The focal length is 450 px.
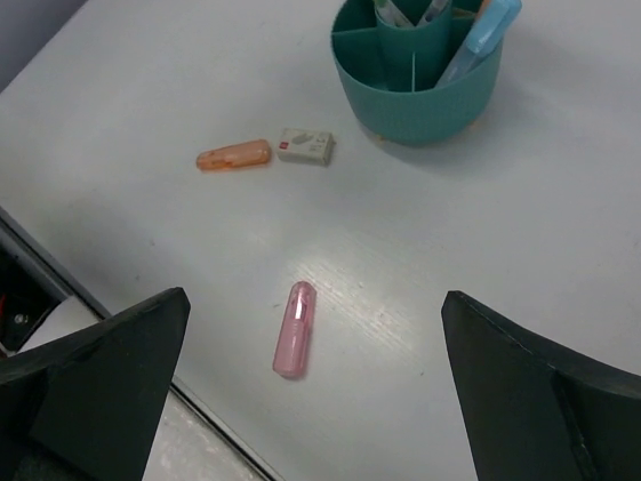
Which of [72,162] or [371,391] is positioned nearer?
[371,391]

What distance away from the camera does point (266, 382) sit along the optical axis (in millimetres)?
399

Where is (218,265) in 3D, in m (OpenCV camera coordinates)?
(-0.102, 0.025, 0.453)

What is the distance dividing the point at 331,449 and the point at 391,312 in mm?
123

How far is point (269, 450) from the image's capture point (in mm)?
377

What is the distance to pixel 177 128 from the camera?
1.755ft

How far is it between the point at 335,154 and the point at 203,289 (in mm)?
190

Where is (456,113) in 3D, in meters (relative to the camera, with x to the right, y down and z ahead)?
(0.117, -0.109, 0.384)

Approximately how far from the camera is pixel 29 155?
0.587 meters

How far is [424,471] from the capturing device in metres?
0.341

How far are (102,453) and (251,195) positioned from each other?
0.387 meters

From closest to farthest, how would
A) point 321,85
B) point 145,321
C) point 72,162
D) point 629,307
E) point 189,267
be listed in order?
1. point 145,321
2. point 629,307
3. point 189,267
4. point 321,85
5. point 72,162

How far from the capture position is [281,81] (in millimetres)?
518

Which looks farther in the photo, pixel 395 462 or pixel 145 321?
pixel 395 462

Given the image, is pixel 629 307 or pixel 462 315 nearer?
pixel 462 315

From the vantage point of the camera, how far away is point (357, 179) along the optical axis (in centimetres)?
44.6

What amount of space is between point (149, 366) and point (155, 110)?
1.639 ft

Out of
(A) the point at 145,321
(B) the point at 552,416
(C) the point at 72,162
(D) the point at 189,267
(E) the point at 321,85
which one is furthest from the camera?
(C) the point at 72,162

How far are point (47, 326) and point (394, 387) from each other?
36.6 centimetres

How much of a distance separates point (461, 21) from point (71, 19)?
1.948 ft

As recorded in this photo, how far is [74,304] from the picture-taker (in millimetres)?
475

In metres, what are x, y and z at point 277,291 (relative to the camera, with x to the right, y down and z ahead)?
(-0.041, 0.049, 0.427)

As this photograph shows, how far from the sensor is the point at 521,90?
1.427 feet
